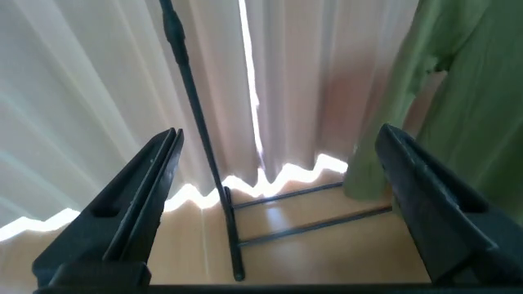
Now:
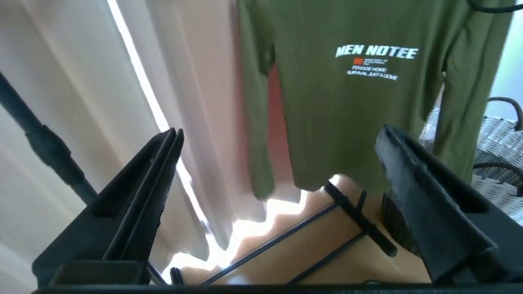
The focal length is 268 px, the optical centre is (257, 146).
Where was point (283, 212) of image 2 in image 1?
[330, 168]
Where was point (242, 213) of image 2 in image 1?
[294, 157]
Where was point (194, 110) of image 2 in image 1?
[273, 43]
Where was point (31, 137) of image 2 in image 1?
[166, 18]
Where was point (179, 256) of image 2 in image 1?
[231, 178]
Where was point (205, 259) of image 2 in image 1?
[253, 186]
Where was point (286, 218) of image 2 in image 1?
[330, 174]
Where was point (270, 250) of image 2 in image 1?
[311, 196]
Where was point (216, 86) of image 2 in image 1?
[297, 23]
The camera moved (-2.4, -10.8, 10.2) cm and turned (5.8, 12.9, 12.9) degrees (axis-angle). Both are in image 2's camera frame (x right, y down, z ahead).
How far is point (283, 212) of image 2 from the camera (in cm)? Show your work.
In image 1: (330, 168)
Lens distortion: small
Corrected for the turn = (330, 168) rotated by (-5.8, -12.9, -12.9) degrees = (275, 184)
Parallax in y = 184 - 212 = -28 px
Pixels from centre = 184 - 146 = 38 px
Depth = (focal length · move down - pixels from centre · move ahead) / parallax = (268 · (-10.8) - 38 · 10.2) / (-28) = (-2894.4 - 387.6) / (-28) = -3282 / (-28) = 117.2 cm
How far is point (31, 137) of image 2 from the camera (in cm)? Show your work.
In image 1: (166, 18)
Lens distortion: small
Corrected for the turn = (166, 18) rotated by (-5.8, -12.9, -12.9) degrees = (71, 69)
Parallax in y = 69 - 137 = -68 px
Pixels from centre = 69 - 146 = -77 px
Depth = (focal length · move down - pixels from centre · move ahead) / parallax = (268 · (-10.8) - (-77) · 10.2) / (-68) = (-2894.4 - (-785.4)) / (-68) = -2109 / (-68) = 31.0 cm
